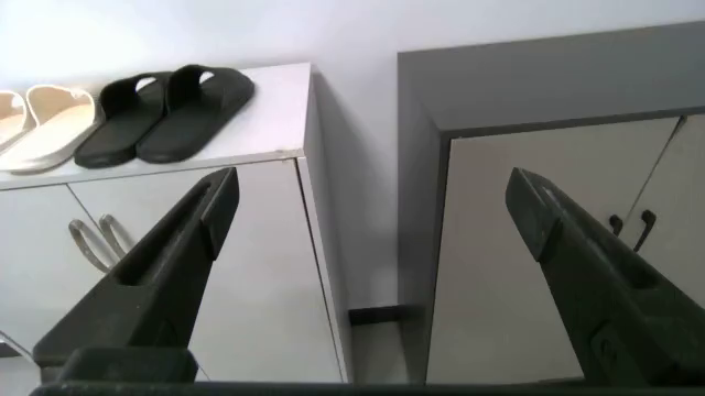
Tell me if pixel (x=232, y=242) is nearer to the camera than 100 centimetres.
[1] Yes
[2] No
1
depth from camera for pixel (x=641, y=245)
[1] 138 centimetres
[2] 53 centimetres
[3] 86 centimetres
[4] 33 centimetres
2
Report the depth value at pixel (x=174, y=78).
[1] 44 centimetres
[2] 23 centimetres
1
